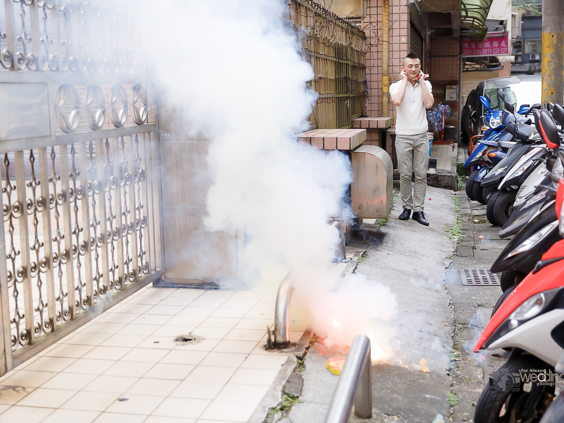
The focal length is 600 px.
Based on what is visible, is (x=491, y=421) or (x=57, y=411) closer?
(x=491, y=421)

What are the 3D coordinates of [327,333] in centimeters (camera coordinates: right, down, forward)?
(33, 90, 435)

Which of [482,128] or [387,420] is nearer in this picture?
[387,420]

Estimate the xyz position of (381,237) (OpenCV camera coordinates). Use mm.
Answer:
(1201, 308, 7148)

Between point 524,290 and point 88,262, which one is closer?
point 524,290

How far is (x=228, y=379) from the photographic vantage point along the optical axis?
373cm

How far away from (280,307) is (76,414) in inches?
57.6

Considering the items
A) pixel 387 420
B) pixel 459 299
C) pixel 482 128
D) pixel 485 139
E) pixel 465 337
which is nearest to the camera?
pixel 387 420

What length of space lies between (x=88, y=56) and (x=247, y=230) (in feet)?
6.63

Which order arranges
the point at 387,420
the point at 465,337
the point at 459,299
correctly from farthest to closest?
1. the point at 459,299
2. the point at 465,337
3. the point at 387,420

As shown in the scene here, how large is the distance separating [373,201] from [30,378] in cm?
412

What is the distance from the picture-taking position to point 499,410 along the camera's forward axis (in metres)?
2.75

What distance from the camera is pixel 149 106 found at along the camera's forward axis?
17.6ft

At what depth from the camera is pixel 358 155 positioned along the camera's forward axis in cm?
670

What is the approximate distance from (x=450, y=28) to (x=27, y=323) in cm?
1903

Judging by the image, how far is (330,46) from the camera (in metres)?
7.73

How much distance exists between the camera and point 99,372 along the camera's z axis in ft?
12.6

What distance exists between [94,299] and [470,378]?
9.21ft

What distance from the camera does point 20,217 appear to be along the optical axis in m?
3.71

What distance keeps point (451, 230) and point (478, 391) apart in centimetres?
482

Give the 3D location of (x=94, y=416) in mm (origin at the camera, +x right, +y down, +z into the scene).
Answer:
(-1027, 1125, 3267)

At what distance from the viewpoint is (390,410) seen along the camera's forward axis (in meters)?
3.34

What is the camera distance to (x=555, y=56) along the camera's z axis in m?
8.65
